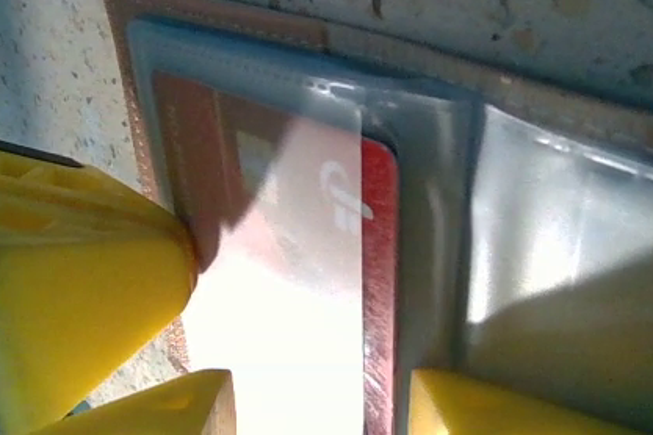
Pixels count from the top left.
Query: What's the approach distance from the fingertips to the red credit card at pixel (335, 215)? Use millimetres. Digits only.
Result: 9
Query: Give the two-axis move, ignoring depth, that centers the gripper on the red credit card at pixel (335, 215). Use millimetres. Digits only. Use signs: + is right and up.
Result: [2, 27]
